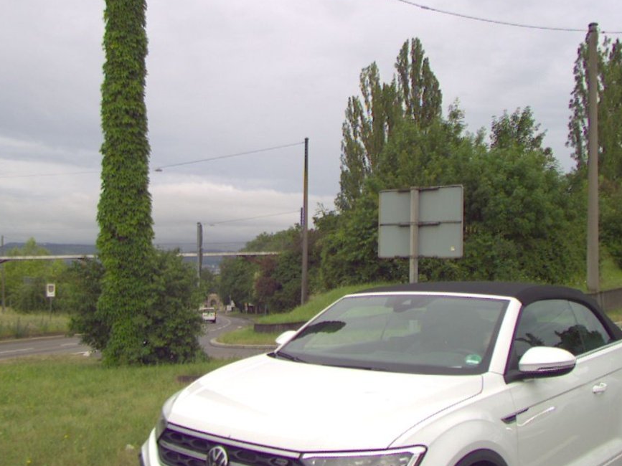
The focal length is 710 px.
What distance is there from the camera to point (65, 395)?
8.36 metres

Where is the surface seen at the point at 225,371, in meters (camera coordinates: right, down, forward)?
(-0.49, 0.76, 4.00)

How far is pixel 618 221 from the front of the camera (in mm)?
51396

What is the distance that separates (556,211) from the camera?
36838 mm

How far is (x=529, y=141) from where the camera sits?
39990mm

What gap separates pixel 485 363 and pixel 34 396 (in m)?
6.93

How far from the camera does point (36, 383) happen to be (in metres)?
10.4

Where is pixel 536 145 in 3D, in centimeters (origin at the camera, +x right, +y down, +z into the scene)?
(1210, -451, 4145)

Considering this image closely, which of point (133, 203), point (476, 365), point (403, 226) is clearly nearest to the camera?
point (476, 365)

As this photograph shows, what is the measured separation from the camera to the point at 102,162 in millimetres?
15633

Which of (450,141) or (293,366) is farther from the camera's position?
(450,141)

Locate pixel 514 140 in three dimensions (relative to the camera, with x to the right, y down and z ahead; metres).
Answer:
(10.92, -4.78, 41.40)

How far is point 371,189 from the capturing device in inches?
1612

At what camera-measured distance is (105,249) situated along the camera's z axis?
1552 centimetres

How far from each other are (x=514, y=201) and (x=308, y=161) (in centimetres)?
1392

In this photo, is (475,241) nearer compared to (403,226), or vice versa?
(403,226)

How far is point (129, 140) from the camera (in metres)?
15.6

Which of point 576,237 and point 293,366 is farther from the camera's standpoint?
point 576,237

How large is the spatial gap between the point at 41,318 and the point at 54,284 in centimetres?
913

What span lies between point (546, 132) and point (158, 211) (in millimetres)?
30543

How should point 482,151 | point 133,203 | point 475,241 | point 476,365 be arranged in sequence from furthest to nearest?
point 482,151 > point 475,241 > point 133,203 > point 476,365

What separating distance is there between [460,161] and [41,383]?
30957 millimetres

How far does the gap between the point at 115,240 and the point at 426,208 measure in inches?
274
